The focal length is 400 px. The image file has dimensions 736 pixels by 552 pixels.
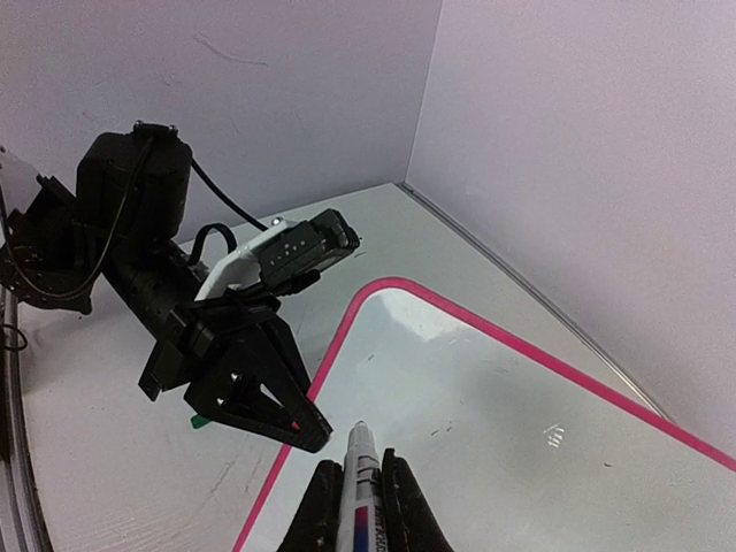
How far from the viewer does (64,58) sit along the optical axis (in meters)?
0.322

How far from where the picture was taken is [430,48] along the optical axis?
63.2cm

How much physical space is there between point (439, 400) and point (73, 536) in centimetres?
36.5

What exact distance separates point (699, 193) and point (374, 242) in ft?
1.587

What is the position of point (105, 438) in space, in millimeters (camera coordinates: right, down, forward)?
(-266, 169, 331)

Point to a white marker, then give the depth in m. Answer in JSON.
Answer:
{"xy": [358, 500], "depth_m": 0.073}

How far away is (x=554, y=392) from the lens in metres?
0.169

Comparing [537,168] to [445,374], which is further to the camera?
[537,168]

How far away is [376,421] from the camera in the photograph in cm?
20.2

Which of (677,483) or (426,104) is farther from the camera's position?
(426,104)

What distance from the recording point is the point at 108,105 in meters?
0.395

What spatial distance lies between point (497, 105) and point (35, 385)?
2.514 ft

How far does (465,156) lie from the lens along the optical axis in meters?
0.672

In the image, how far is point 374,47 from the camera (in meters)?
0.571

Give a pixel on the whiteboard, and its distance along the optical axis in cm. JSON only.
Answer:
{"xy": [495, 392], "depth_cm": 18.0}

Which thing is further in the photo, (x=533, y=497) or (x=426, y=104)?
(x=426, y=104)

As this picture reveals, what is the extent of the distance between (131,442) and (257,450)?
13.4cm

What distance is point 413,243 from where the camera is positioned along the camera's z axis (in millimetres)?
647

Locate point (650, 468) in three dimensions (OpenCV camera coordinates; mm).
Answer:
(146, 97, 146)
